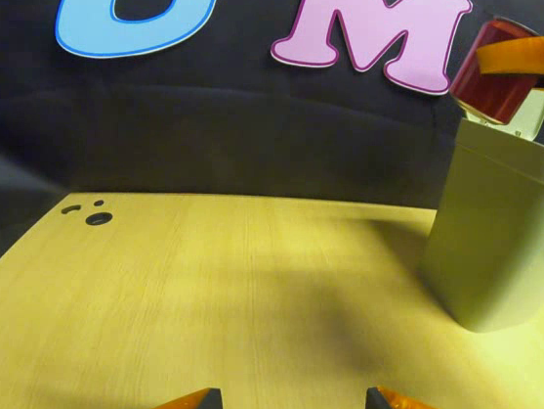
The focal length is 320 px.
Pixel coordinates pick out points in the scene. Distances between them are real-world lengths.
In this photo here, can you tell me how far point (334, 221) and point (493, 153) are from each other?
35.9 centimetres

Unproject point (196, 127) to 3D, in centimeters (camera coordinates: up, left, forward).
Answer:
(16.6, 13.9, 56.1)

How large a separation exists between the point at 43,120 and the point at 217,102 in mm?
356

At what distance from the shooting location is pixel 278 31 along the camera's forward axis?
46.5cm

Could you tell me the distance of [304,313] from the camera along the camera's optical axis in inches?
14.29

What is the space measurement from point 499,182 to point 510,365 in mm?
278

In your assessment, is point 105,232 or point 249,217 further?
point 249,217

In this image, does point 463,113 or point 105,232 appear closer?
point 105,232

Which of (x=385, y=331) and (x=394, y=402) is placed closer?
(x=394, y=402)

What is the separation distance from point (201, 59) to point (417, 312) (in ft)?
1.865

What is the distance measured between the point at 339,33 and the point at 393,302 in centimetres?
51.3

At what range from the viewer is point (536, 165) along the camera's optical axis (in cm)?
24.2

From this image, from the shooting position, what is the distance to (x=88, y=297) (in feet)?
1.127

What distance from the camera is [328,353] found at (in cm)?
30.3

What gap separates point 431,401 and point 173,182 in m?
0.610

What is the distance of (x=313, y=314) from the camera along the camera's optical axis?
1.194 feet

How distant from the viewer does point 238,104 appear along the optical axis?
542 millimetres

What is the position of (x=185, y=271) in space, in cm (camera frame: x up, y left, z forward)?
(-10.4, 12.4, 42.1)

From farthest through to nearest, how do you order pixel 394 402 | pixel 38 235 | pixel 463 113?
pixel 463 113, pixel 38 235, pixel 394 402

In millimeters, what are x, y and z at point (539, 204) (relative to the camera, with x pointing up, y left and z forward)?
(16, -282, 245)

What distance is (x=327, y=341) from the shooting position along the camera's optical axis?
320 millimetres

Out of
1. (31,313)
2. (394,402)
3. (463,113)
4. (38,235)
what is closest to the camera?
(394,402)

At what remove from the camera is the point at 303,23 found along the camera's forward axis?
45.8cm
